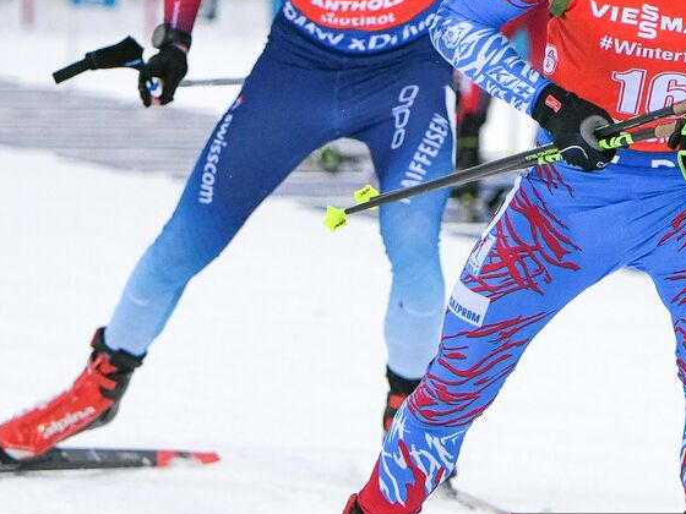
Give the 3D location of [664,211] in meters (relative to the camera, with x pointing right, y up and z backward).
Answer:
(0.62, 0.09, -8.82)

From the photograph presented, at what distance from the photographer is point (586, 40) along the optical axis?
8959 millimetres

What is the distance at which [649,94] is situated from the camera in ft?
29.3

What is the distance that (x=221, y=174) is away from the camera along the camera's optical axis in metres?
11.6

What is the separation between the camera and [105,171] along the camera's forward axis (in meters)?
24.4

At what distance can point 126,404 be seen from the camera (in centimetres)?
1377

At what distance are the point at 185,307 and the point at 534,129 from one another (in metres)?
11.0

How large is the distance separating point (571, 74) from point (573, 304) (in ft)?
26.7

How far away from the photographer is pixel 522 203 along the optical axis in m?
8.92

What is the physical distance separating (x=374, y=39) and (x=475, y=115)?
822 centimetres

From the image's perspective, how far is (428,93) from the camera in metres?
11.8

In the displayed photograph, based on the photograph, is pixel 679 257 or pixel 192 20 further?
pixel 192 20

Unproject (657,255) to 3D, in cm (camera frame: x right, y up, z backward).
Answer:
(61, 0, -885)

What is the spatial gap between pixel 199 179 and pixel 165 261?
22 cm

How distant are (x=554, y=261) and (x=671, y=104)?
1.35 ft

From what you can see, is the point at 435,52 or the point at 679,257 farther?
the point at 435,52

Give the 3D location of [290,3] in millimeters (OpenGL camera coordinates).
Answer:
(-135, 659, -11928)

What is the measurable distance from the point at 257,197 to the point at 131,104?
20075 millimetres

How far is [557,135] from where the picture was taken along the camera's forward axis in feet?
27.8

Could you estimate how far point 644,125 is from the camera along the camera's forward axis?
8.49 m
